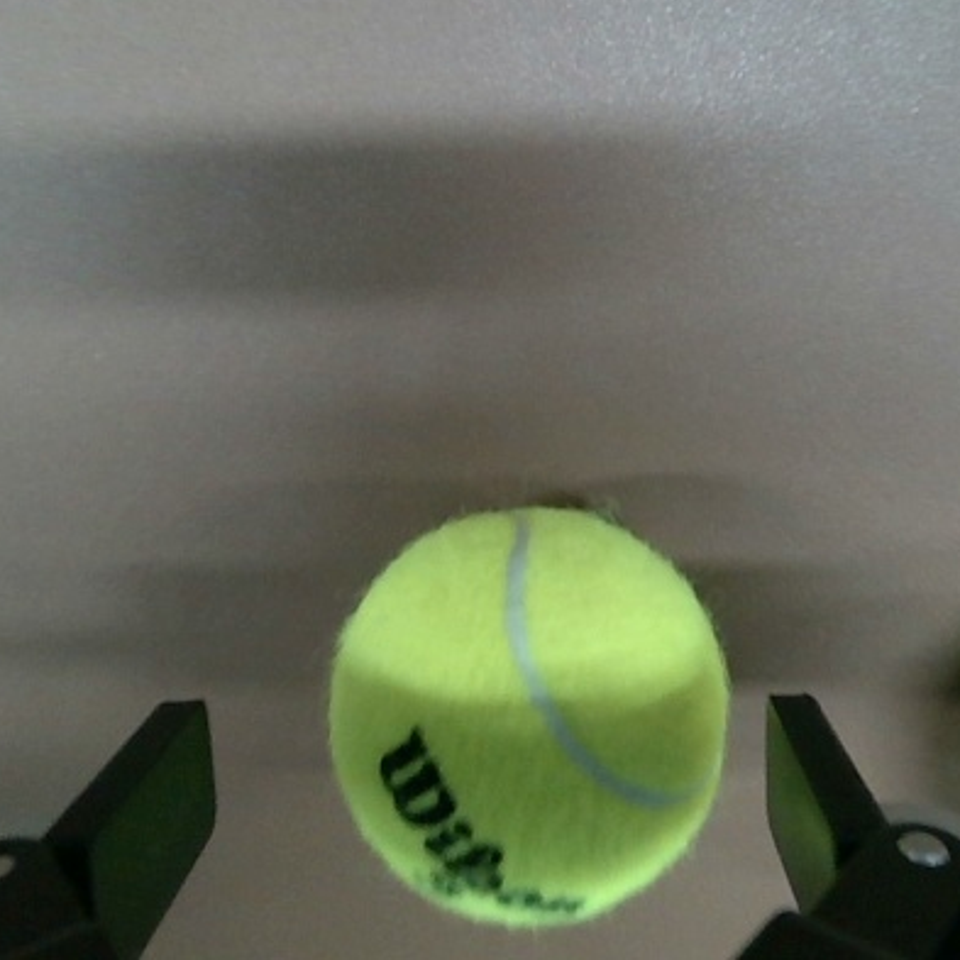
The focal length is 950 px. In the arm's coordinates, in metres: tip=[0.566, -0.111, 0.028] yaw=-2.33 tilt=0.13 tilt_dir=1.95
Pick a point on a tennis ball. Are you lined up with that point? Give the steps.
Tennis ball: at (526, 729)
Spot straight below the gripper: (490, 721)
Gap right in the image ≈ 0.008 m
Gap up in the image ≈ 0.019 m
Image right, in the arm's axes = (cos(yaw), sin(yaw)) = (cos(-2.33), sin(-2.33)) = (-0.688, -0.725)
Image up, in the arm's axes = (-sin(yaw), cos(yaw)) = (0.725, -0.688)
Move = gap right × image right + gap up × image up = 0.008 × (-0.688, -0.725) + 0.019 × (0.725, -0.688) = (0.008, -0.019) m
Goal = tip + move = (0.566, -0.111) + (0.008, -0.019) = (0.574, -0.130) m
Length of the move = √(0.008² + (-0.019)²) = 0.021 m
Lined up (within 0.02 m)? 0.021 ≥ 0.02, so no
